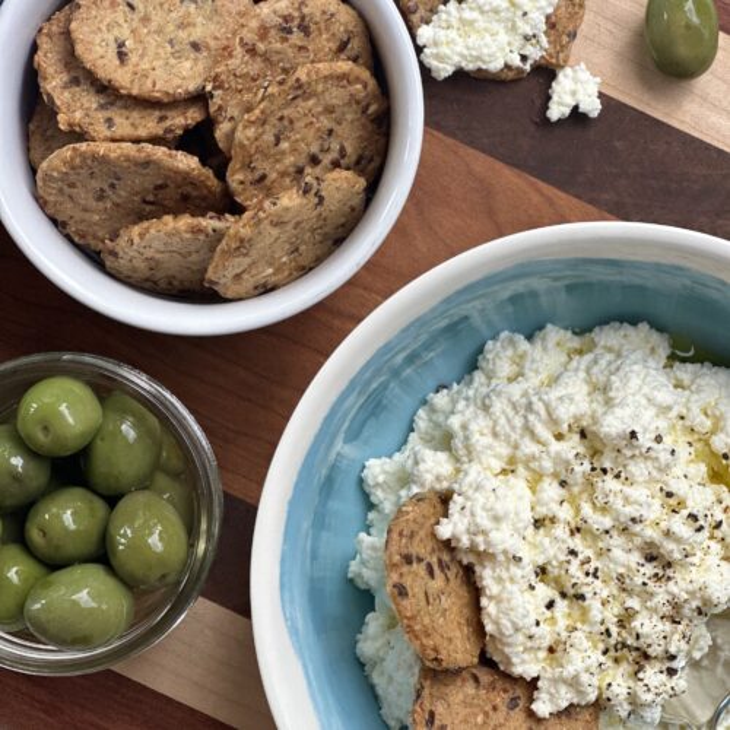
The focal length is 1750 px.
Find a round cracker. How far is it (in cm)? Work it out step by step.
Pixel: (123, 187)
Edge pixels: (38, 191), (222, 184)
Span in pixels = √((222 - 38)² + (191 - 184)²) = 184 px
Actual span ≈ 4.7 cm
Distance from the camera = focal length · actual span / span in pixels = 1750 · 4.7 / 184 = 44.7 cm
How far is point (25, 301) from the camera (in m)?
0.483
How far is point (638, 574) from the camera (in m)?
0.438
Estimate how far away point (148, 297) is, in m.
0.452
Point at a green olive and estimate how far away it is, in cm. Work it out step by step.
Pixel: (79, 608)
Edge pixels: (24, 612), (133, 602)
Span in pixels = √((133 - 24)² + (612 - 602)²) = 109 px
Actual span ≈ 2.8 cm
Distance from the camera = focal length · actual span / span in pixels = 1750 · 2.8 / 109 = 45.0 cm
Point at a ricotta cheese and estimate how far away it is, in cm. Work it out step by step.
Pixel: (574, 94)
Edge pixels: (549, 118), (592, 75)
Span in pixels = √((592 - 549)² + (118 - 75)²) = 61 px
Actual span ≈ 1.7 cm
Distance from the camera = focal length · actual span / span in pixels = 1750 · 1.7 / 61 = 48.8 cm
